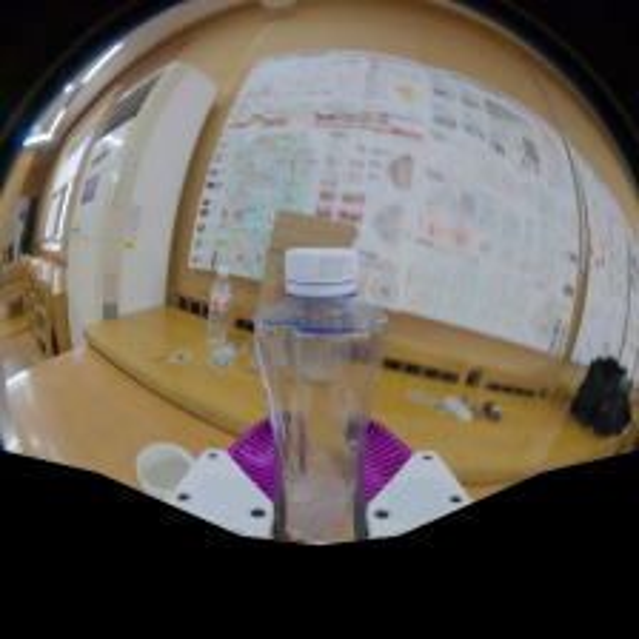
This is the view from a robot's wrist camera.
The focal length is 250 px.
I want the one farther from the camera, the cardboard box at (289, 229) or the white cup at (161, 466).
cardboard box
